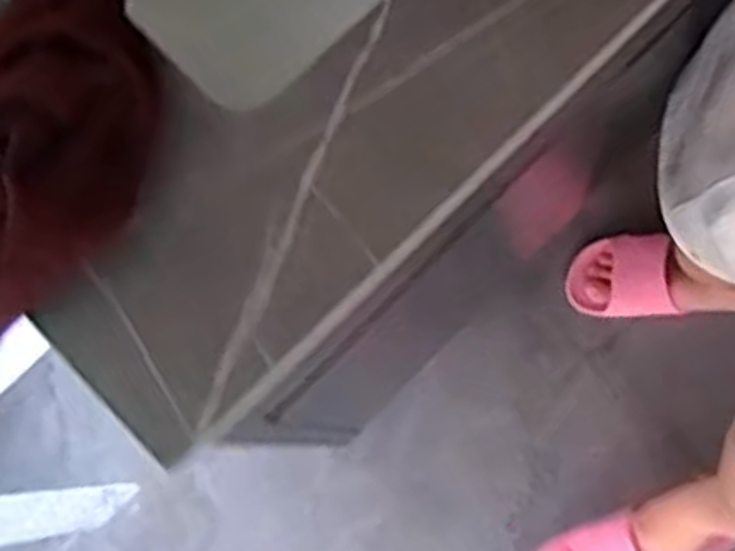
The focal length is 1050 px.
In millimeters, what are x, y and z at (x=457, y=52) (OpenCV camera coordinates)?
(42, -103, 480)

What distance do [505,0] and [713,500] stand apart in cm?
74.4

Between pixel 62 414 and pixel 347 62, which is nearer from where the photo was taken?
pixel 347 62

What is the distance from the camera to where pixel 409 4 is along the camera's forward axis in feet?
1.590

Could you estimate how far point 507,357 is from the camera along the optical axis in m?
1.248

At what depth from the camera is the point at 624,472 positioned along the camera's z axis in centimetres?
120.7

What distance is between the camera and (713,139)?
1.957ft

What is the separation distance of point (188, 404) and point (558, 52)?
0.229 metres

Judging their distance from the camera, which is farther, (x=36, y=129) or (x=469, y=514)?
(x=469, y=514)

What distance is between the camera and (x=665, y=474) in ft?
3.920

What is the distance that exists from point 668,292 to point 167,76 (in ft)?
2.815

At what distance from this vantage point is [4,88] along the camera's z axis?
0.463 meters

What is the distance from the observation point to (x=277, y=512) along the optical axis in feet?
4.138

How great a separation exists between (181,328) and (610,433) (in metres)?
0.848

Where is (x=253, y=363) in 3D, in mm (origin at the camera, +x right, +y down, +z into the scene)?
(-48, 37, 464)

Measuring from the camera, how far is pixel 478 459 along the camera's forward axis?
1248 millimetres

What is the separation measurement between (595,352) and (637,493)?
169 millimetres

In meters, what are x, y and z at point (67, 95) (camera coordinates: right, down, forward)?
(-0.126, -0.077, 0.460)

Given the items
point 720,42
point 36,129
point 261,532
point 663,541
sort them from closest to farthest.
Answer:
point 36,129 → point 720,42 → point 663,541 → point 261,532

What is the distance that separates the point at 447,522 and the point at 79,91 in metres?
0.889

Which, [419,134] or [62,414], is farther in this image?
[62,414]

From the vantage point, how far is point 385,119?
0.479 metres

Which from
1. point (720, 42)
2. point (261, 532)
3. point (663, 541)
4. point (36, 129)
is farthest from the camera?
point (261, 532)
